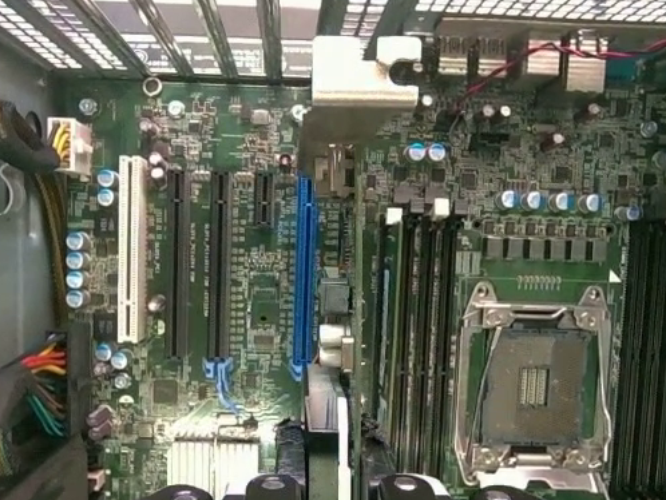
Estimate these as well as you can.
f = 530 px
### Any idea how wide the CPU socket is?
roughly 7.6 cm

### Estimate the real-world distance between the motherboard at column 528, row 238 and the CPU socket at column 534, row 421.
roughly 9.1 cm

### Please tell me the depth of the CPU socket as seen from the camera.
roughly 26.2 cm

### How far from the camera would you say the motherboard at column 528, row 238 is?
roughly 25.7 cm

